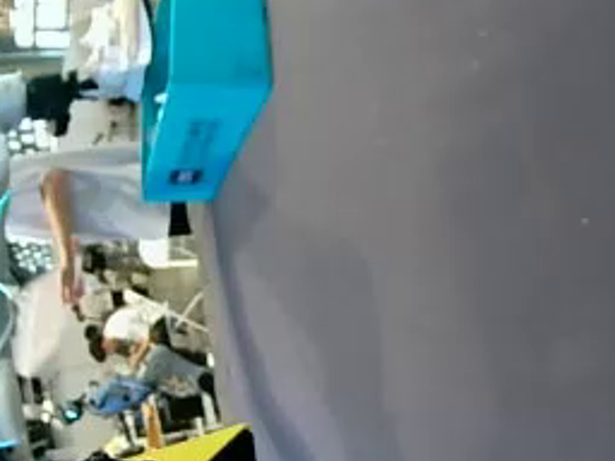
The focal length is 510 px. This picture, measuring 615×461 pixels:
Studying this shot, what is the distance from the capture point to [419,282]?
0.373 meters

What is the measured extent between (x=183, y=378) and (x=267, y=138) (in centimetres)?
368.6

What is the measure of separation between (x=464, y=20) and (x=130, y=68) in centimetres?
63.9

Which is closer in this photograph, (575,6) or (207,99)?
(575,6)

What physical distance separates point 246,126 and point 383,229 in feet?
1.265

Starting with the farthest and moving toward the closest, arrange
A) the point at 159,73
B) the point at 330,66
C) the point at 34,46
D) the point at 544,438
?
the point at 34,46 → the point at 159,73 → the point at 330,66 → the point at 544,438

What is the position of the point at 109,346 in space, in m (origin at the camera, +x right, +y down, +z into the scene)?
(-1.793, 0.974, 4.150)

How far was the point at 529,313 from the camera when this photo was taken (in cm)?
27.3

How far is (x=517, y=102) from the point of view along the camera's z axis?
0.906 feet

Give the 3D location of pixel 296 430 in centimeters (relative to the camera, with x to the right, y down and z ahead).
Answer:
(-2.4, 26.3, 63.6)

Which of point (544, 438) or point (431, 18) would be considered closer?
point (544, 438)

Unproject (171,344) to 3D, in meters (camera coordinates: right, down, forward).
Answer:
(-1.211, 0.954, 4.216)

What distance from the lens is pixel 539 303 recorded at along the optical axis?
0.266 meters

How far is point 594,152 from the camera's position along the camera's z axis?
22.7 centimetres

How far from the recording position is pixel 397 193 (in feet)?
1.295

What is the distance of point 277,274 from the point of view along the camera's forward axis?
653 millimetres

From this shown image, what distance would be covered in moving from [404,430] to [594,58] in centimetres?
32.7

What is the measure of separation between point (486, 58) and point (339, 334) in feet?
1.002

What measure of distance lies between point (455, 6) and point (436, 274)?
196 mm

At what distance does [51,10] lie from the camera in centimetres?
571.2

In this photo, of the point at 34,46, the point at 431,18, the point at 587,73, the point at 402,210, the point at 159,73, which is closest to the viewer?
the point at 587,73

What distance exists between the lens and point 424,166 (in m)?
0.363

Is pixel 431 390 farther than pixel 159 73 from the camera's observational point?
No
